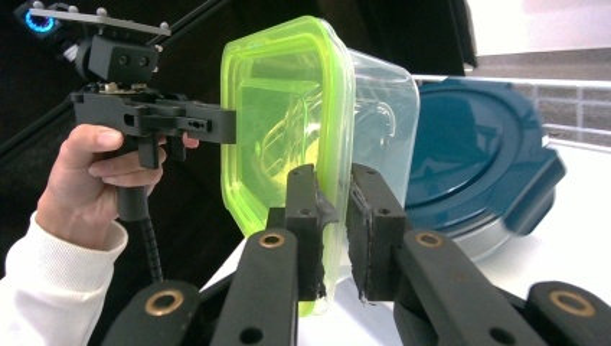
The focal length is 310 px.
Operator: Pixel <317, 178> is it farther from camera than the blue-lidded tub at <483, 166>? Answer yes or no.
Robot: No.
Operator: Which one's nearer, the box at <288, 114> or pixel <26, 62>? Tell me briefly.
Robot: Going with the box at <288, 114>.
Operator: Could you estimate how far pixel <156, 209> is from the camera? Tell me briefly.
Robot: The depth is 126 cm.
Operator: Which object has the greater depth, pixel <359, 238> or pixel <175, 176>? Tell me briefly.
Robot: Pixel <175, 176> is the farther one.
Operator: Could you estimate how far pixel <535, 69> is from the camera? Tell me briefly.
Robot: 140 cm, roughly.
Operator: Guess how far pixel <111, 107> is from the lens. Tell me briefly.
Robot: The depth is 21 cm.
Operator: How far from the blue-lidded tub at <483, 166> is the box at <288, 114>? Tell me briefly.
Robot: They're about 12 cm apart.
